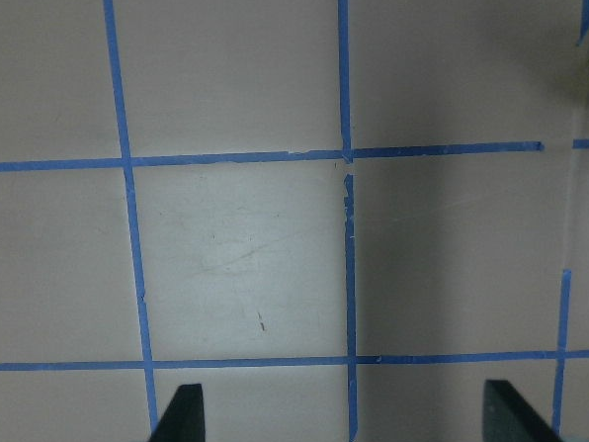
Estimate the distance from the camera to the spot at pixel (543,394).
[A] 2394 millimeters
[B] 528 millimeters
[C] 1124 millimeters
B
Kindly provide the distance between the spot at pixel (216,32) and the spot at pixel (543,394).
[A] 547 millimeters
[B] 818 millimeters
A
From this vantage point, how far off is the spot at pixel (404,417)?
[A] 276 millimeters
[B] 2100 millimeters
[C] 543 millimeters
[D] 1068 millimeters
C
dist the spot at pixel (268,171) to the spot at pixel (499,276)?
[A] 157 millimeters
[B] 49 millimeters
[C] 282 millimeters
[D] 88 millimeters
C
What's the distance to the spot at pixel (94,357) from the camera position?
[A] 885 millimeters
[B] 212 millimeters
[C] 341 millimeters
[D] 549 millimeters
D
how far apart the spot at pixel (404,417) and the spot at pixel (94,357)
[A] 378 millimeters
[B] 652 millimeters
A
